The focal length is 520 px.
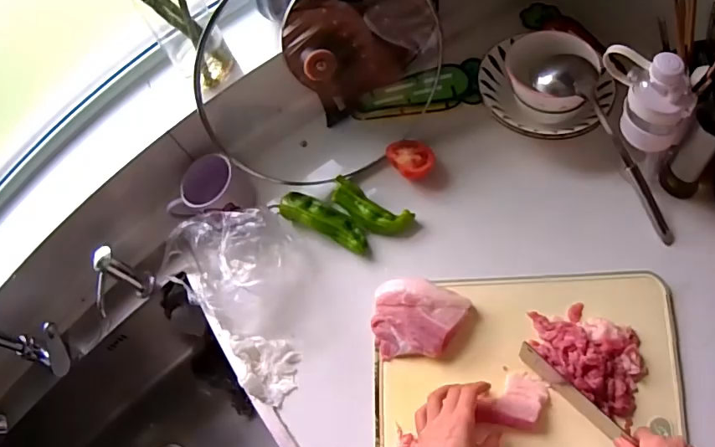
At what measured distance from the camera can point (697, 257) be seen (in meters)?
0.613

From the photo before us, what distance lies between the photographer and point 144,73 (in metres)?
0.777

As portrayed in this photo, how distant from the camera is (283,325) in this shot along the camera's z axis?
72.4cm

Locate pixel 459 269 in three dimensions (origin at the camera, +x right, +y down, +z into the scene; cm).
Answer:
(13.5, 6.1, 67.6)

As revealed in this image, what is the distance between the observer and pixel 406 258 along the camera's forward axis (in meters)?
0.702

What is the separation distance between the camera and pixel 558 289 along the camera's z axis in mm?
634

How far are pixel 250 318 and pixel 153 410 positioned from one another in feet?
1.386

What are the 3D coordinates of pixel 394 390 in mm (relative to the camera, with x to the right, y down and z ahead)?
(42, 210, 628)

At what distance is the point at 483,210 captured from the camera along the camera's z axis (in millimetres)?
706

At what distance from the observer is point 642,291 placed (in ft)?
1.943

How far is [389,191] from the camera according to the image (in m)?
0.767

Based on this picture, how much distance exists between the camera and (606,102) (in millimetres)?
673

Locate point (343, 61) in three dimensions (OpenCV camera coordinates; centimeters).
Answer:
(-3.0, -24.8, 77.2)
